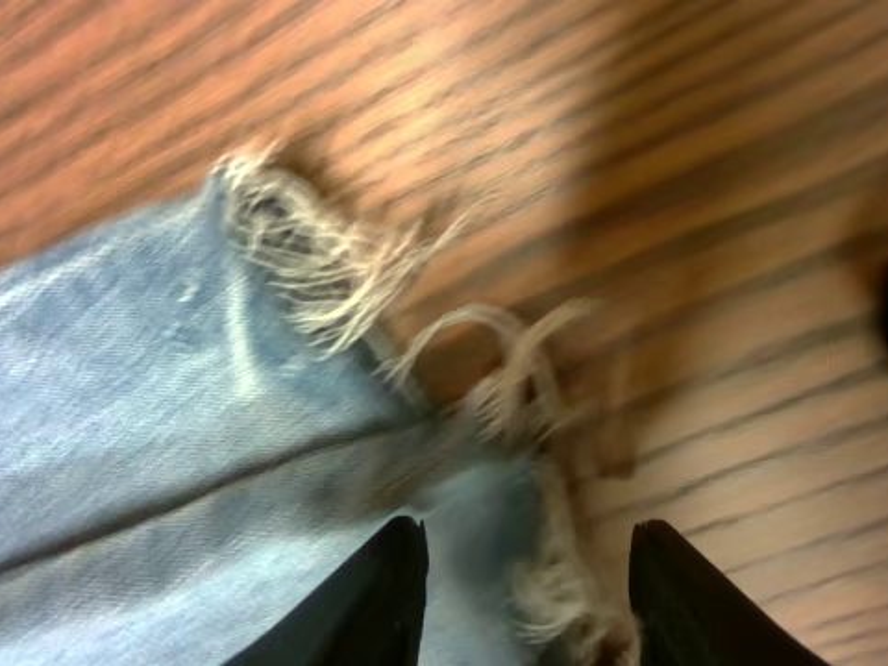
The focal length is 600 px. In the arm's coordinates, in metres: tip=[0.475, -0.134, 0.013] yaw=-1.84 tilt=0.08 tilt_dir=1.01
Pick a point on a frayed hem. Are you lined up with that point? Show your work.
Frayed hem: pixel (493, 378)
Going straight down, the gripper lands at: (530, 498)
Offset right in the picture ≈ -0.007 m
Offset up in the picture ≈ 0.023 m
Picture right, in the arm's axes = (cos(yaw), sin(yaw)) = (cos(-1.84), sin(-1.84)) = (-0.266, -0.964)
Picture up, in the arm's axes = (-sin(yaw), cos(yaw)) = (0.964, -0.266)
Move = offset right × picture right + offset up × picture up = -0.007 × (-0.266, -0.964) + 0.023 × (0.964, -0.266) = (0.024, 0.001) m
Goal = tip + move = (0.475, -0.134) + (0.024, 0.001) = (0.499, -0.133) m
Length of the move = √(0.024² + 0.001²) = 0.024 m
Lined up (within 0.02 m)? 0.024 ≥ 0.02, so no
